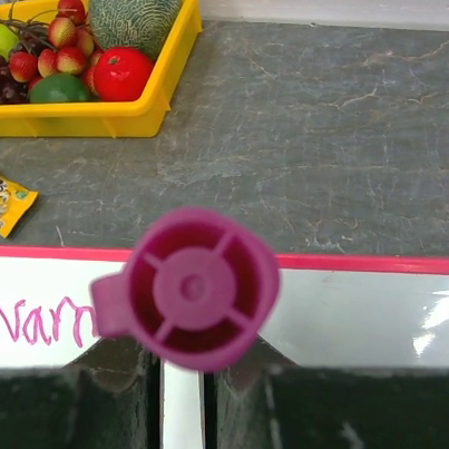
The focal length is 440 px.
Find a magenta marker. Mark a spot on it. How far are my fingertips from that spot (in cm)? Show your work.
Where the fingertips would meet: at (181, 290), depth ~ 14.9 cm
Magenta marker: at (193, 289), depth ~ 6.6 cm
Forward = object depth - fingertip depth = 6.6 - 14.9 = -8.3 cm
Right of the fingertips ~ 0.3 cm
Down from the fingertips ~ -1.0 cm
Straight-line distance = sqrt(forward**2 + right**2 + down**2) = sqrt((-8.3)**2 + 0.3**2 + (-1.0)**2) = 8.4 cm
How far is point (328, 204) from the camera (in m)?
0.408
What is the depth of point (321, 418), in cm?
3.3
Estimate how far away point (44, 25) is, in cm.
58.1
